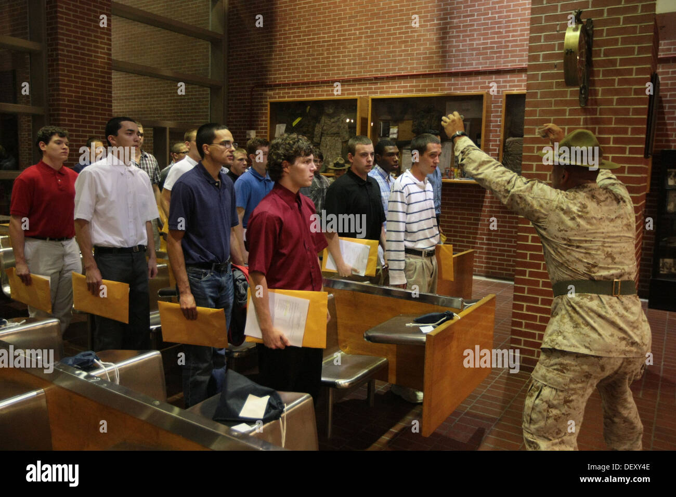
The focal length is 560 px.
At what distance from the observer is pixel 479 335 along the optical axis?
11.2 ft

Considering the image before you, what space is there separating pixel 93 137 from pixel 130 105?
3.47m

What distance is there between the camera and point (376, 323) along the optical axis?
154 inches

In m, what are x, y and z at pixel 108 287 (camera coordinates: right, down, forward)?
(-1.39, 0.23, 3.38)

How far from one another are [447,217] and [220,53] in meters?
5.66

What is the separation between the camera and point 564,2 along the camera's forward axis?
4.44 m

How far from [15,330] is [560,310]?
269cm

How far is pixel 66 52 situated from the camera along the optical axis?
824 cm

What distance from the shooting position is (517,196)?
249 cm

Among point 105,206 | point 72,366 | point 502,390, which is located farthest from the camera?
point 502,390

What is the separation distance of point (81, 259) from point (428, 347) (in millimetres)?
3319

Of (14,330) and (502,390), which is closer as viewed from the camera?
(14,330)

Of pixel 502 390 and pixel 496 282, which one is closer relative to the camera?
pixel 502 390

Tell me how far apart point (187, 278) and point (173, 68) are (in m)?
9.17

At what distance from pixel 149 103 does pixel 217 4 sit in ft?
7.88

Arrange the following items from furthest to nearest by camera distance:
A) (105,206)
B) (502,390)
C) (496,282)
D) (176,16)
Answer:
1. (176,16)
2. (496,282)
3. (502,390)
4. (105,206)

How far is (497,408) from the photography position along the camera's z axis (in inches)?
155

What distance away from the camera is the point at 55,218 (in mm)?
4219

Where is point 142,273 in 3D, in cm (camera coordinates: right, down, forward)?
(-133, 17, 380)

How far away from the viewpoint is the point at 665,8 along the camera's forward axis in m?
4.91

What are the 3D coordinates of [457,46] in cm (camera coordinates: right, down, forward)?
(183, -310, 858)

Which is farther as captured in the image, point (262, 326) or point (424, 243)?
point (424, 243)

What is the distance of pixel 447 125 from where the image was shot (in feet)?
9.06
